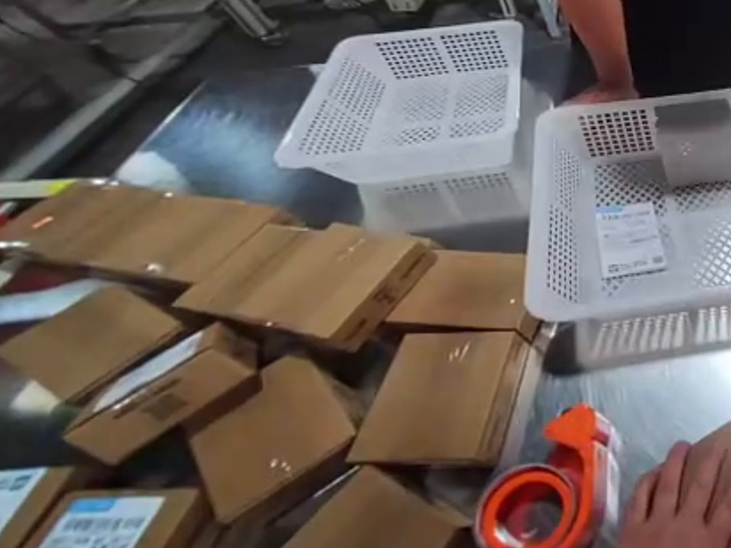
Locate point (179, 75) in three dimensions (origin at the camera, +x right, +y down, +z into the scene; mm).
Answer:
(-778, -1136, 3084)

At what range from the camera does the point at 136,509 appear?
0.72 metres

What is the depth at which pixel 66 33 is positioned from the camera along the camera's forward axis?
339.1 centimetres

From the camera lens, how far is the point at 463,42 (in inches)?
39.92

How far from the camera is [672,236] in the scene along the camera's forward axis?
0.67 metres

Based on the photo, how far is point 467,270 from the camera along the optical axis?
0.69m

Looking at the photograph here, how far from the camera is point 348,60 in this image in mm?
1073

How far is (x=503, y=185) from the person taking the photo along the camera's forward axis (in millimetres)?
918

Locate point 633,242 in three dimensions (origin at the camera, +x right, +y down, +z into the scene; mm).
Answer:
(290, -26, 691)

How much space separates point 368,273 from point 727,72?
2.900ft

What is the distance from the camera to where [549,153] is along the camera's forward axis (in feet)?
2.34

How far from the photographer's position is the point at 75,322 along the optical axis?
35.84 inches

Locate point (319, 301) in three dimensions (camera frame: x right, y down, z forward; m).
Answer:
(-0.042, 0.036, 0.720)
